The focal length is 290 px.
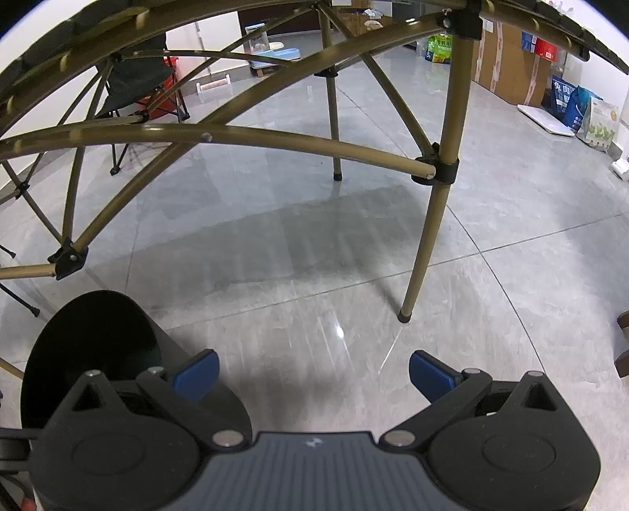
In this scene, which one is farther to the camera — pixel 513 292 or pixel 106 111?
pixel 106 111

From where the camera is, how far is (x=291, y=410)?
42.2cm

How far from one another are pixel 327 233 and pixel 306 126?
53.4 centimetres

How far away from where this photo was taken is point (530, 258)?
0.546m

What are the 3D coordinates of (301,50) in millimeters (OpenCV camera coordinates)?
(-121, -2006, 1905)

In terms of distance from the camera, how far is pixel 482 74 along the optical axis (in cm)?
120.9

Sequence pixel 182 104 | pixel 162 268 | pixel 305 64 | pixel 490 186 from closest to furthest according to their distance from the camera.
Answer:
pixel 305 64
pixel 162 268
pixel 490 186
pixel 182 104

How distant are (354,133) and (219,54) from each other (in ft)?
1.868

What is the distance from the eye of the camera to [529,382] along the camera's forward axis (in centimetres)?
7.0

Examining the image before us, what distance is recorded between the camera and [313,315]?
0.513 metres

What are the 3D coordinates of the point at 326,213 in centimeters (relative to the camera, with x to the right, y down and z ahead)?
(2.5, -16.2, 65.2)

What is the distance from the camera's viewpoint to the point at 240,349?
484mm

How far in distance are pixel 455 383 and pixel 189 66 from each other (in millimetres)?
1876

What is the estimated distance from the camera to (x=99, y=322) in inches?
10.55

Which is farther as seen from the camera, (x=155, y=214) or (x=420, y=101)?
(x=420, y=101)

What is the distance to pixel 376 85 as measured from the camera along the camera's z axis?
1.163 meters

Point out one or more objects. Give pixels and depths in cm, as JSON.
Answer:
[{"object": "folding chair", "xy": [134, 87], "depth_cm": 83.2}]

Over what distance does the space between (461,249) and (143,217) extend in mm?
827
